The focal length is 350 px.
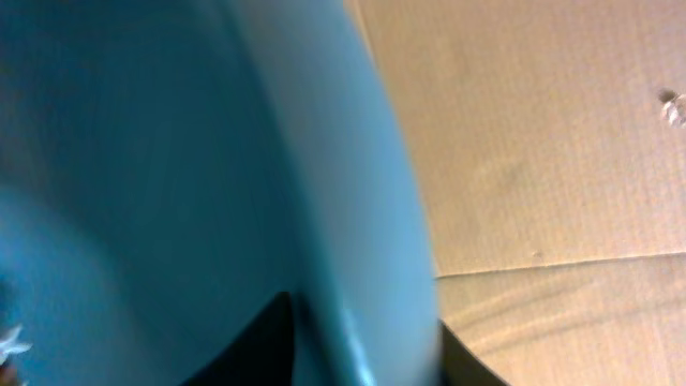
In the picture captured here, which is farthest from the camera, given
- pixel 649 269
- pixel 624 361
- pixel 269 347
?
pixel 624 361

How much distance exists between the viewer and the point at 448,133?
30.1 cm

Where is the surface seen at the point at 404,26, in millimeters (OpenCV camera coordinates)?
(55, -140, 293)

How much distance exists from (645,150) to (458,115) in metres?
0.133

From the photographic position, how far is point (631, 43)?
9.27 inches

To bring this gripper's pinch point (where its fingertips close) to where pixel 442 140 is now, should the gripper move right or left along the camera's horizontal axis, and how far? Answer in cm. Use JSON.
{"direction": "right", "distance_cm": 9.0}

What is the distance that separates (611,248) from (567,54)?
0.506 ft

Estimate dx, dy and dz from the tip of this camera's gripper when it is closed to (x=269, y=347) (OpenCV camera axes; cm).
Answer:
(-1.5, -0.1, -1.9)

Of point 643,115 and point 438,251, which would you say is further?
point 438,251

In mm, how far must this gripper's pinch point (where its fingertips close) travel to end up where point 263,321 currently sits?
23

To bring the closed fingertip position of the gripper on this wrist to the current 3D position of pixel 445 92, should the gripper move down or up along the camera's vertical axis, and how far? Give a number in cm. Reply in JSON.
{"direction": "up", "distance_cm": 11.8}

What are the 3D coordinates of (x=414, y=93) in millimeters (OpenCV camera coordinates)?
(65, -85, 304)

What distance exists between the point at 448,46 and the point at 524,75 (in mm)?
63

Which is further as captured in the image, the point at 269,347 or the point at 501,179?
the point at 501,179

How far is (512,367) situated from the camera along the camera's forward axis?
32.8cm

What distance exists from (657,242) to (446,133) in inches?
6.93

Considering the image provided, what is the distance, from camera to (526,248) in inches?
11.73

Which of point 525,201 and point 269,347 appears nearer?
point 269,347

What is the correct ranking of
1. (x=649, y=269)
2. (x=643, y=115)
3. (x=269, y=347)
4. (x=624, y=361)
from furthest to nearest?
(x=624, y=361) > (x=649, y=269) > (x=643, y=115) > (x=269, y=347)

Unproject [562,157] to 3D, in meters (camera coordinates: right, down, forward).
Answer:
(0.174, -0.027, 0.270)

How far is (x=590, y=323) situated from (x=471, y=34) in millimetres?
260

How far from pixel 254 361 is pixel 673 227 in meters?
0.319

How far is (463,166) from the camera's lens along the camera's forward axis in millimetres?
303

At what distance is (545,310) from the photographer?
304mm

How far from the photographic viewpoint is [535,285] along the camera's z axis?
11.91 inches

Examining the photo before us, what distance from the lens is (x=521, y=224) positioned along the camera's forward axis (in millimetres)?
295

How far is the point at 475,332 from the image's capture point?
1.103ft
